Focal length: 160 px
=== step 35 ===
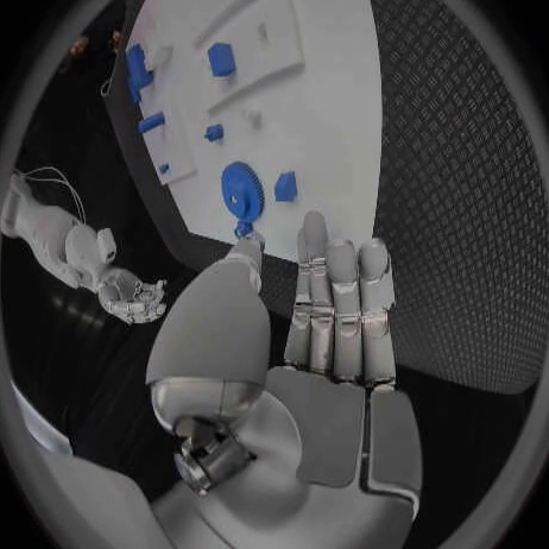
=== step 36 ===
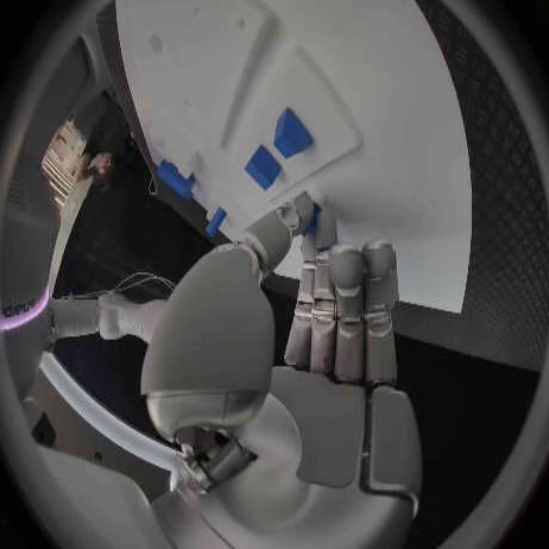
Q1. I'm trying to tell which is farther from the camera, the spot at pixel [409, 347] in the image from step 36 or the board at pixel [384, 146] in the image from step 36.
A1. the spot at pixel [409, 347] in the image from step 36

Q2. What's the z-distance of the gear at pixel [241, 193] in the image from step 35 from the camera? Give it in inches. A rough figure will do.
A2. 6 inches

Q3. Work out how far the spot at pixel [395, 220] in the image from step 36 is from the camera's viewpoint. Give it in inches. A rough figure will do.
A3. 4 inches

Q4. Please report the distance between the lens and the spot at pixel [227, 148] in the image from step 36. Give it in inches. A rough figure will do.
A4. 5 inches

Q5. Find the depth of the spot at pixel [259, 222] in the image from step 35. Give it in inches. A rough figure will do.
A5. 8 inches

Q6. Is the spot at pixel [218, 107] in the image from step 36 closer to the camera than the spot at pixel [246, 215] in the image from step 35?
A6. yes

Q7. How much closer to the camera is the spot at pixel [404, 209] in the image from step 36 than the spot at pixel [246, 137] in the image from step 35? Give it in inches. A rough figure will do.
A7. 2 inches

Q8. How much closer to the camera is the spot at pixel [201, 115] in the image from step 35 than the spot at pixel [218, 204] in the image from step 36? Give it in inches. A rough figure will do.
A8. 3 inches

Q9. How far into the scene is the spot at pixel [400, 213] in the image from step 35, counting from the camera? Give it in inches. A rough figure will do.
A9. 4 inches

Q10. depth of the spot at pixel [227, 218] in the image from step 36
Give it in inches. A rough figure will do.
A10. 10 inches

